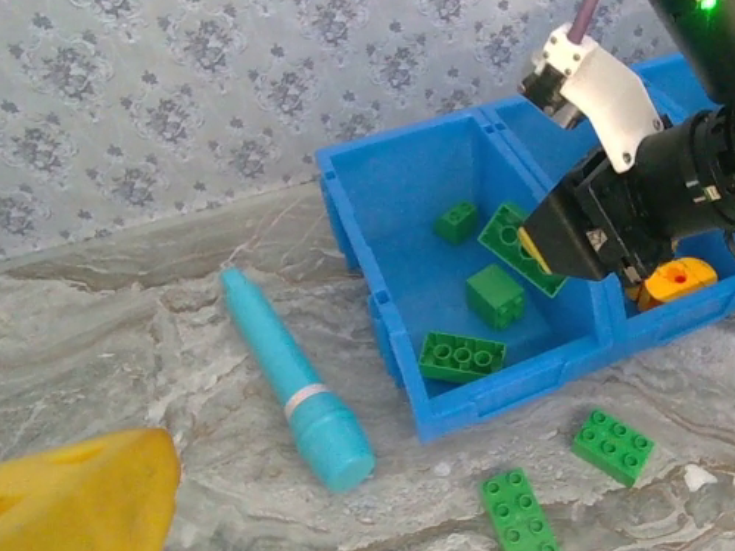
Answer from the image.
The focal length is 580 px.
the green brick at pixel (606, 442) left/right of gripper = Right.
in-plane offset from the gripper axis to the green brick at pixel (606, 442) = Right 10.1 centimeters, down 22.6 centimeters.
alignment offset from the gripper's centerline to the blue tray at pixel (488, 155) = Right 2.3 centimeters, down 7.8 centimeters.
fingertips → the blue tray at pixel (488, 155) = 42.7 centimeters.
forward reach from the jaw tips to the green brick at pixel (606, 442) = 23.3 centimeters.
